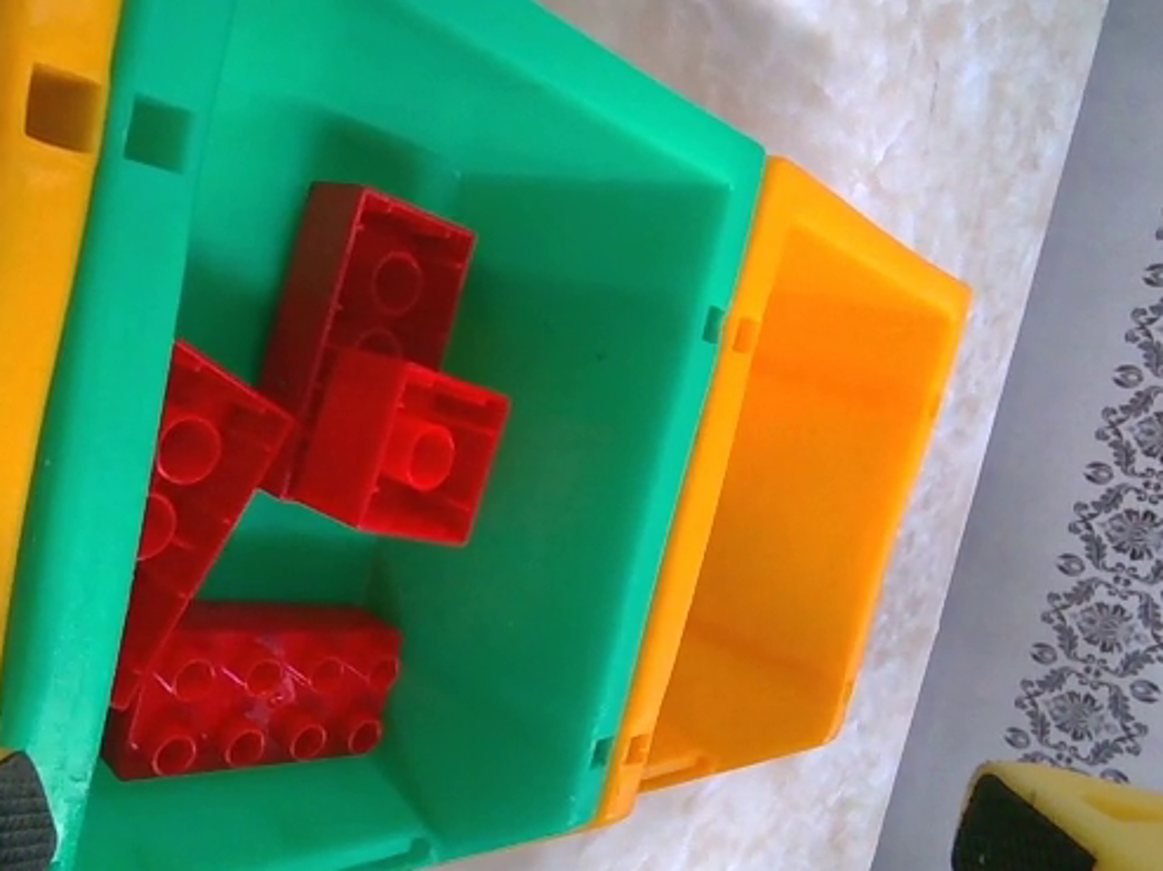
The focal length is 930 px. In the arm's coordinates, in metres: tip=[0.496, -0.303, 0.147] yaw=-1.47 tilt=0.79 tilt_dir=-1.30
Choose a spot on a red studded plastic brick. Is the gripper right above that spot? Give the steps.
Red studded plastic brick: pixel (403, 439)
Spot straight below the gripper: (44, 494)
Error right in the image ≈ 0.050 m
Error up in the image ≈ 0.011 m
Image right, in the arm's axes = (cos(yaw), sin(yaw)) = (cos(-1.47), sin(-1.47)) = (0.101, -0.995)
Image up, in the arm's axes = (-sin(yaw), cos(yaw)) = (0.995, 0.101)
Move = error right × image right + error up × image up = 0.050 × (0.101, -0.995) + 0.011 × (0.995, 0.101) = (0.016, -0.049) m
Goal = tip + move = (0.496, -0.303) + (0.016, -0.049) = (0.512, -0.352) m
Distance to move = √(0.016² + (-0.049)²) = 0.052 m
Lined up (within 0.02 m)? 0.052 ≥ 0.02, so no
